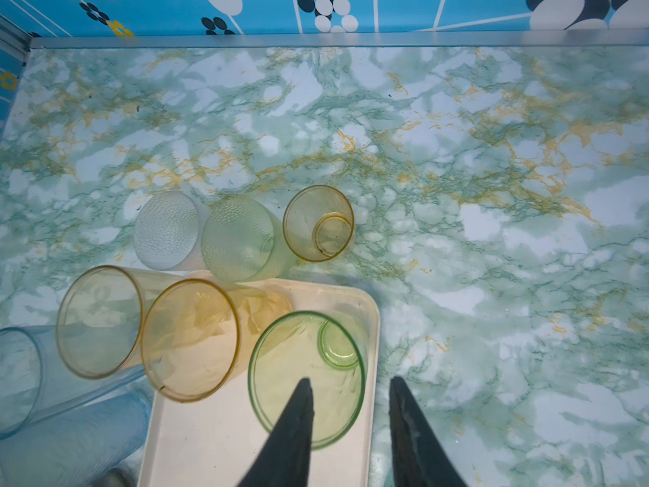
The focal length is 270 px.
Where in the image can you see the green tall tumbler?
[304, 371]

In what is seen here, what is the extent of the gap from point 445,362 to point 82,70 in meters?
0.691

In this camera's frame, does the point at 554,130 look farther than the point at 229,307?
Yes

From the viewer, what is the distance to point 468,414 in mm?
286

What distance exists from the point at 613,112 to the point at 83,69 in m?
0.777

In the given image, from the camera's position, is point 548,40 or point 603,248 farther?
point 548,40

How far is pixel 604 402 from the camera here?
0.260 metres

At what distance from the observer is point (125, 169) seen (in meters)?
0.431

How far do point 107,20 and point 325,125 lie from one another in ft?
1.405

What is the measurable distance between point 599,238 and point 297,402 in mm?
376

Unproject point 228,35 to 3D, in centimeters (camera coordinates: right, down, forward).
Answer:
(-15.7, -32.2, 45.7)

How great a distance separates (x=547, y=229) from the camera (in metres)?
0.295

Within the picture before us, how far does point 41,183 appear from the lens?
459 mm

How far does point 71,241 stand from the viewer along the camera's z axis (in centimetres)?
43.1

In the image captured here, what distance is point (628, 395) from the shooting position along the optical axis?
25.6 centimetres

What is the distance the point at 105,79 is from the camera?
1.529ft

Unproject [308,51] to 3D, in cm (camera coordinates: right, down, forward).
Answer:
(-2.3, -26.3, 39.8)

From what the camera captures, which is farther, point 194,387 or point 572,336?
point 572,336
